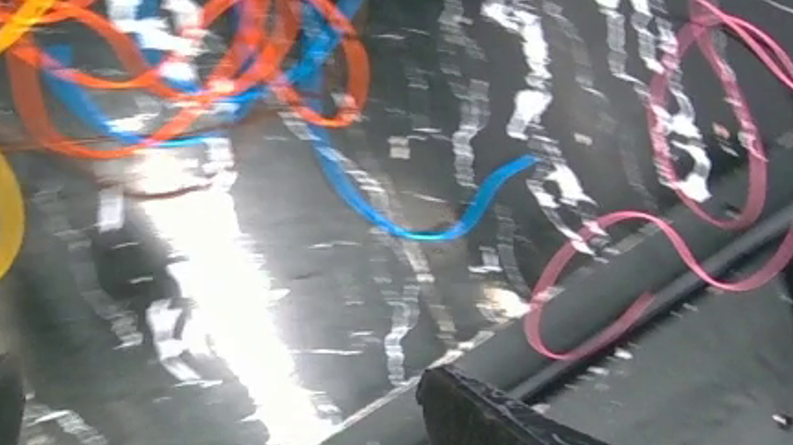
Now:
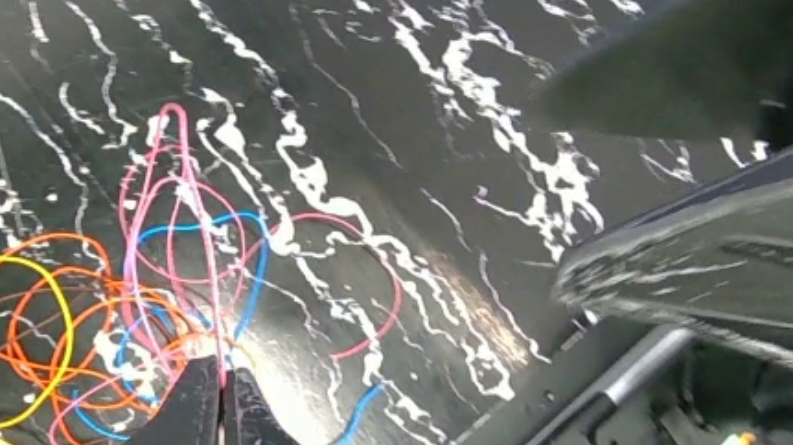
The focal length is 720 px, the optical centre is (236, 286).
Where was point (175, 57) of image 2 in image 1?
out of view
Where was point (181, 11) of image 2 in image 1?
out of view
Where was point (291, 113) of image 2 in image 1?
out of view
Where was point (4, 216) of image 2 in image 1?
out of view
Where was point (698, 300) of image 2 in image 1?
out of view
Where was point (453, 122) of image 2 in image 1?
out of view
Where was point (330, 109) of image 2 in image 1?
out of view
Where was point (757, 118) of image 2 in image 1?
out of view
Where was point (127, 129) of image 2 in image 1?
out of view
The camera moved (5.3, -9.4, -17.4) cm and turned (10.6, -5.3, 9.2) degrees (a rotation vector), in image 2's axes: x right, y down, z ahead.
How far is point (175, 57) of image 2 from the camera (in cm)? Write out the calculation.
In image 1: out of view, so can't triangulate
Estimated depth ~ 47.2 cm
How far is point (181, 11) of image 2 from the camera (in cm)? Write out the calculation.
In image 1: out of view, so can't triangulate
Estimated depth ~ 47.5 cm
